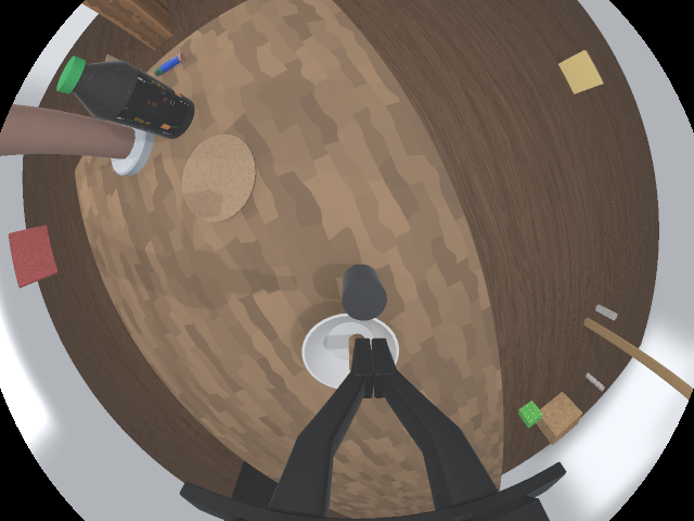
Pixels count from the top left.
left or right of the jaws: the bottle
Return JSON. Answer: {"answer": "left"}
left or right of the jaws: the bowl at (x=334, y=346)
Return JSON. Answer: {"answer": "left"}
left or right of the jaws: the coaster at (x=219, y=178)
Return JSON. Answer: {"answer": "left"}
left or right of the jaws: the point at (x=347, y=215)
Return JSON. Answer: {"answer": "left"}
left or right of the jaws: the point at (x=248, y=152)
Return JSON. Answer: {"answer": "left"}
